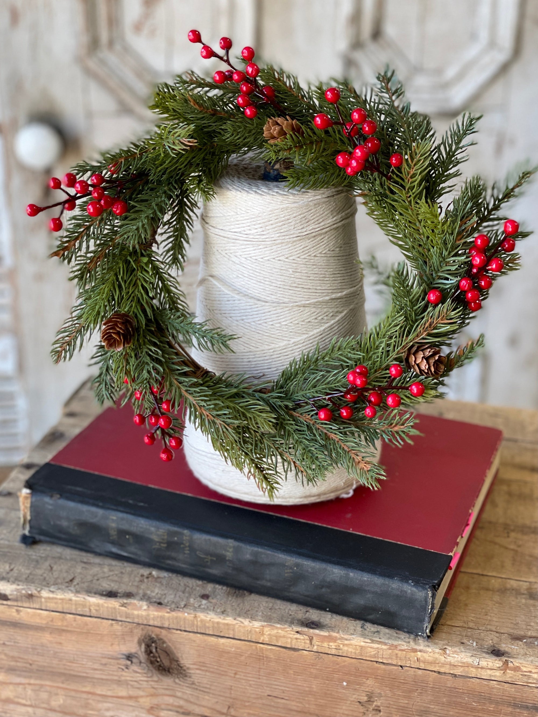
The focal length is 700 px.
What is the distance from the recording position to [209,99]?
20.7 inches

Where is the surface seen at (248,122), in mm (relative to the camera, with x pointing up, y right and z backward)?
(178, -15, -527)

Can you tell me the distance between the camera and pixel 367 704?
21.9 inches

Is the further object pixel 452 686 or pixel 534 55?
pixel 534 55

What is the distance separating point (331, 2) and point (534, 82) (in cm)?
42

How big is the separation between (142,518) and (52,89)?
3.45 feet

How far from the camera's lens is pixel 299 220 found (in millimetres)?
531

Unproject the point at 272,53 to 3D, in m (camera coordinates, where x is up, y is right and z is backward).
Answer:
(0.57, 0.01, -1.31)

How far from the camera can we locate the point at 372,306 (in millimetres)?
1514

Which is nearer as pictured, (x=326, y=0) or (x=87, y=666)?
(x=87, y=666)

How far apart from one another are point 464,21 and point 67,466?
1133 millimetres

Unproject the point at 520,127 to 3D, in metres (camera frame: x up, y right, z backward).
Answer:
(0.46, 0.50, -1.38)

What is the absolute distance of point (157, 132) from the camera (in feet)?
1.75

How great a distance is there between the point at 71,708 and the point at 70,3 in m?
1.18

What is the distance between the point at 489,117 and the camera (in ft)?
4.52

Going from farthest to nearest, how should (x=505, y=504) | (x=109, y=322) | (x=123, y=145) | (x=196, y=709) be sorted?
(x=123, y=145)
(x=505, y=504)
(x=196, y=709)
(x=109, y=322)

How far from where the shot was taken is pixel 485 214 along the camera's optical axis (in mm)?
545

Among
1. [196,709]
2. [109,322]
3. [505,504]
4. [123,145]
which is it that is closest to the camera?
[109,322]

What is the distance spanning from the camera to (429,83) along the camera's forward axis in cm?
135

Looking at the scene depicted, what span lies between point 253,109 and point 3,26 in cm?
104

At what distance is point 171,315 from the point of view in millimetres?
535

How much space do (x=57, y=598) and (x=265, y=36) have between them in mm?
1088

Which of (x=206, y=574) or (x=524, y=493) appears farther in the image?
(x=524, y=493)
